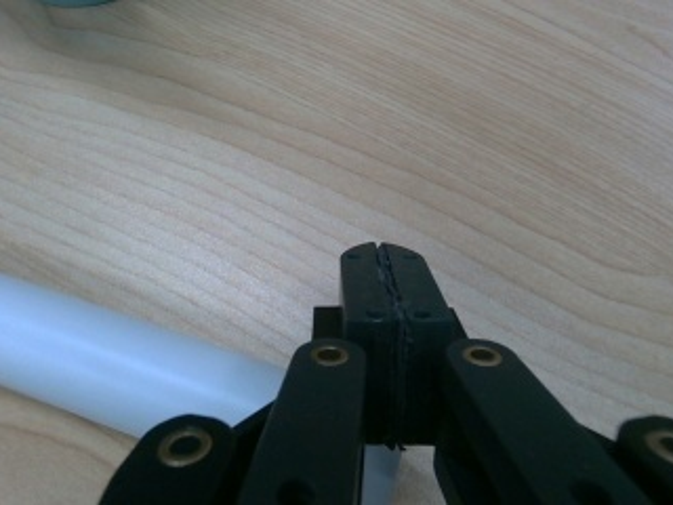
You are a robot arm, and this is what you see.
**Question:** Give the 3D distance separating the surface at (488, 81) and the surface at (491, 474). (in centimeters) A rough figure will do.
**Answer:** About 14 centimeters, straight-line.

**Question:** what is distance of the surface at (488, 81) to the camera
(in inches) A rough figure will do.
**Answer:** Around 6 inches.

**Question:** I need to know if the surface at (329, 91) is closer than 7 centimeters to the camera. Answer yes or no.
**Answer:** No.

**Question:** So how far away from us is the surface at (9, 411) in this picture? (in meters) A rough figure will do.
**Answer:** 0.12 meters.

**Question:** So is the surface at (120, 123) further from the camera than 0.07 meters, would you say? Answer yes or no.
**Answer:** Yes.

